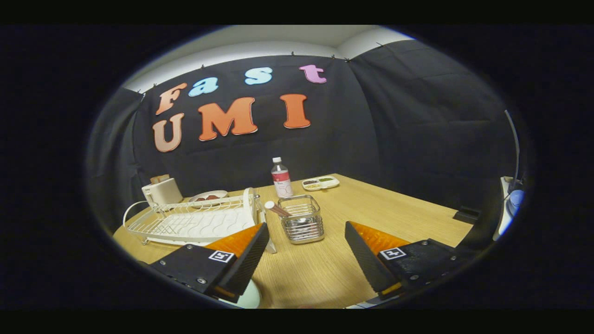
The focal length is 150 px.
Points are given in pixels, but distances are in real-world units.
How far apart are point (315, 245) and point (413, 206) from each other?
0.31m

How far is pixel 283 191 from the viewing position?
1.772 feet

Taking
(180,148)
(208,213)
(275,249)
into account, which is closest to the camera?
(275,249)

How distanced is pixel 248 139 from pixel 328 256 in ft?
2.37

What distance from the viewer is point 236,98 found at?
0.69 meters

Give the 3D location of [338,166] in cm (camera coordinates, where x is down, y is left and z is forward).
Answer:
(-4.9, -23.5, 90.0)

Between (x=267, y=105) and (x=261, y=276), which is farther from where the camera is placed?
(x=267, y=105)

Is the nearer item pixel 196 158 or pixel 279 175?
pixel 279 175

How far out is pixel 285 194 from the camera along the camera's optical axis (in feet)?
1.78

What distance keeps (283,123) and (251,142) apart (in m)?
0.21

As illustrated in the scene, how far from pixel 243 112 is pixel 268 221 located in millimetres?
660

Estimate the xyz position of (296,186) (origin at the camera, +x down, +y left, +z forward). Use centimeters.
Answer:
(7.3, 1.4, 72.3)

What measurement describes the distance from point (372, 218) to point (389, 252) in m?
0.30

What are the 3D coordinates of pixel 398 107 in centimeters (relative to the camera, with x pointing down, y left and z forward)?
(-44.5, -57.9, 67.0)

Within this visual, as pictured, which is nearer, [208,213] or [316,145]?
[208,213]

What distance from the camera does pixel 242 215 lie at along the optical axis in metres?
0.44

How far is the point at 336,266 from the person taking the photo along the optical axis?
19.7 centimetres

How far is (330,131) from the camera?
854 mm

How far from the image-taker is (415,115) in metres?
0.59

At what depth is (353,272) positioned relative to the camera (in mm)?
171

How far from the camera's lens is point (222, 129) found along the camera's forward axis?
70.8cm

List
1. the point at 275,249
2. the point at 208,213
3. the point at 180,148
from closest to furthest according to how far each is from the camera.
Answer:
the point at 275,249, the point at 208,213, the point at 180,148

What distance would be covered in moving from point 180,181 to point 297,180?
71.1 cm
